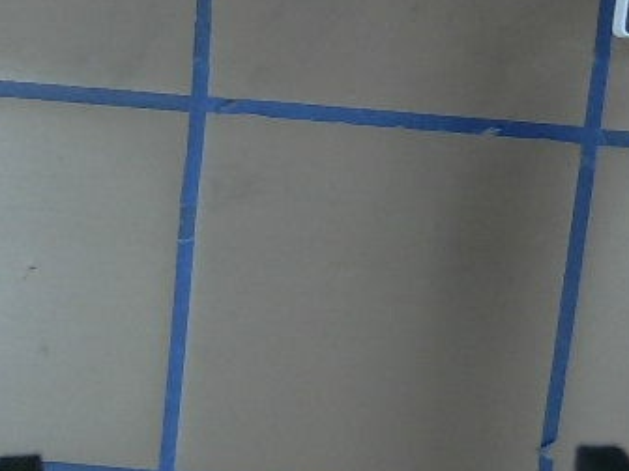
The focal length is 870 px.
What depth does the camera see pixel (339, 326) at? 21.8 inches
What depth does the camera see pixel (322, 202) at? 21.1 inches
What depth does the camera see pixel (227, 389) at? 21.9 inches
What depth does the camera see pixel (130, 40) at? 20.0 inches
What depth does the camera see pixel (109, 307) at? 21.2 inches
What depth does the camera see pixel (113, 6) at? 19.8 inches
